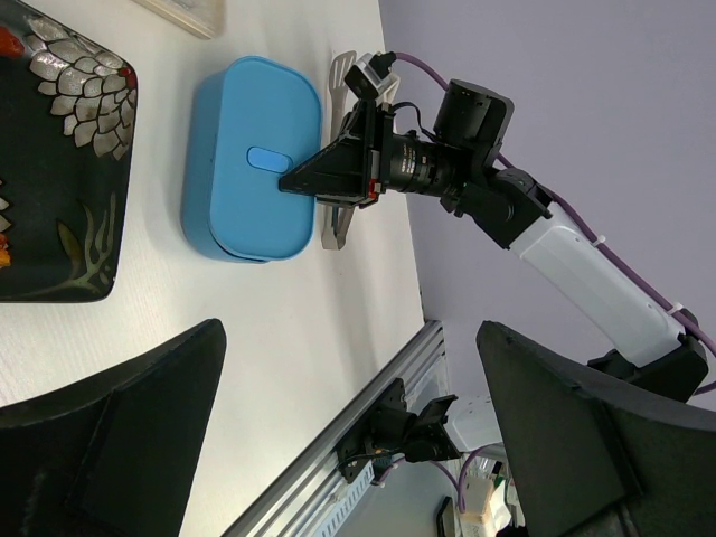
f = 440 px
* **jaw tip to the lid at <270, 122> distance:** 34 cm.
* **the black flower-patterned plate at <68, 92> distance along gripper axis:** 22 cm.
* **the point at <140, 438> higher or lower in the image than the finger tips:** Lower.
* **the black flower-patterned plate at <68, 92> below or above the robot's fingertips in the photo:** Above.
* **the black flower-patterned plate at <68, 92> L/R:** Left.
